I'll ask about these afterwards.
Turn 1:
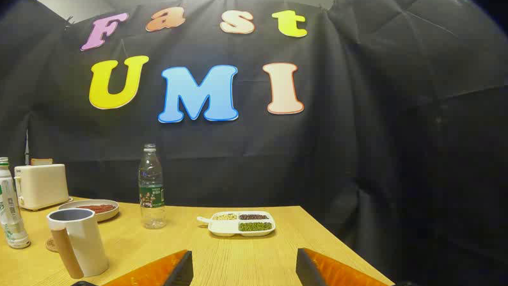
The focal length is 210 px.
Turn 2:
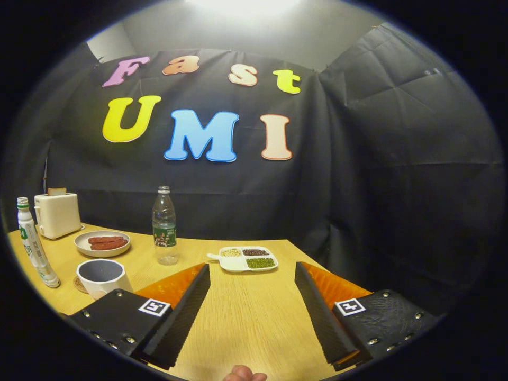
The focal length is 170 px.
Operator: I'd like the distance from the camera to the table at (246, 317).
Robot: 8.4 in, roughly.
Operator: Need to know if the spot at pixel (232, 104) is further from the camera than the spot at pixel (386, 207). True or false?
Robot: true
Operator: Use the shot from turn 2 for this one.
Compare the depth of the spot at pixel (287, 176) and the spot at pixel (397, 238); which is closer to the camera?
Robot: The spot at pixel (397, 238) is closest.
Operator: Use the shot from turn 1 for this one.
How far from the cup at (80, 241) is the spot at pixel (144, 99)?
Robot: ~30.2 in
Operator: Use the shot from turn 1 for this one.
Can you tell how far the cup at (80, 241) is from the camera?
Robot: 7.0 in from the camera.
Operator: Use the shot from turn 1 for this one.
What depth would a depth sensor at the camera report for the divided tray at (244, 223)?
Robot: Somewhere near 17.9 in.
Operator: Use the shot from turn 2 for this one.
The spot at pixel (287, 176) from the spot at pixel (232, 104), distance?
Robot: Estimated: 19.7 in.
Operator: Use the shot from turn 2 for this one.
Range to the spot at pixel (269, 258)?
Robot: About 17.1 in.
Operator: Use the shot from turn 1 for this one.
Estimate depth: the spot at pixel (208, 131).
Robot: 32.6 in from the camera.
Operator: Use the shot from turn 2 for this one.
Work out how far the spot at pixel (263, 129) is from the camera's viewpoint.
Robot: 31.6 in or so.
